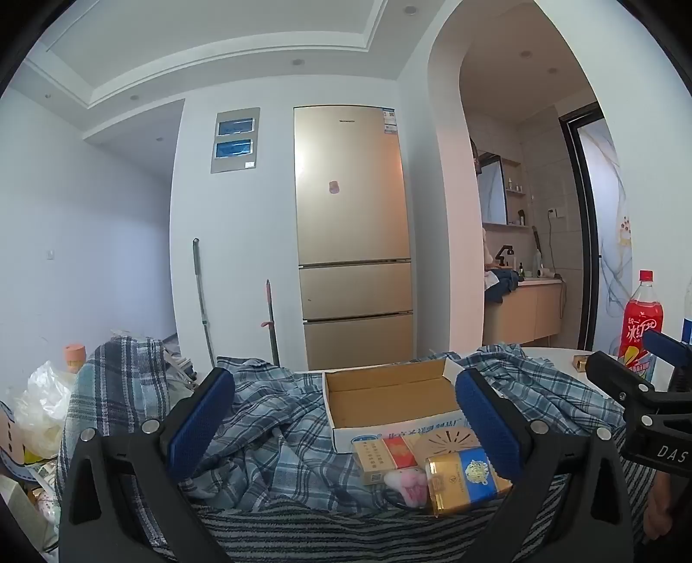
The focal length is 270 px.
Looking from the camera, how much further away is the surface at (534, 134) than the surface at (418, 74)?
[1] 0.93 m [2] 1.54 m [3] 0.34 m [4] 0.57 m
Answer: 3
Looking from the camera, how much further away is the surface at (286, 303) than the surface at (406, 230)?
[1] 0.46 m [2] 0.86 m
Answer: 1
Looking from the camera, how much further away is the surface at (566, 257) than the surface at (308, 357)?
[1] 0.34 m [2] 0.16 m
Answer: 1
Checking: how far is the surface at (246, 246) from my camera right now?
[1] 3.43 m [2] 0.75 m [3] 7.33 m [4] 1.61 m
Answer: 4
